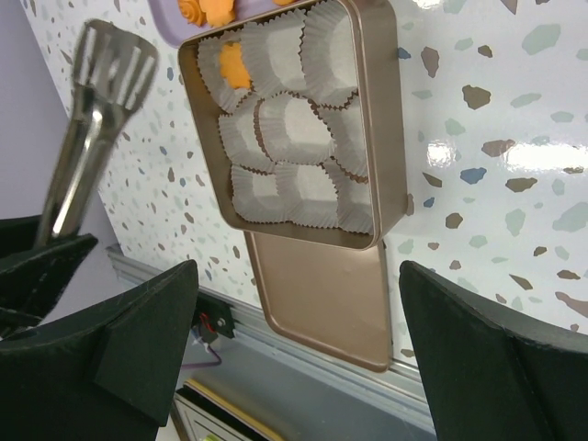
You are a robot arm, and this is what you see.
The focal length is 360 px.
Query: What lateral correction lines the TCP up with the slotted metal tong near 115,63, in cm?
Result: 13.2 cm left
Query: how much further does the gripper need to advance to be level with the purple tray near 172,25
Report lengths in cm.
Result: about 33.2 cm
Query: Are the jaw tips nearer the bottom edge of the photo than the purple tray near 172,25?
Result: yes
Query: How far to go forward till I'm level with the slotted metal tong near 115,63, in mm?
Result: about 171 mm
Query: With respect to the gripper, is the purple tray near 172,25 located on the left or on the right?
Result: left
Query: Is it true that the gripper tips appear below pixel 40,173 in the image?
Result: yes
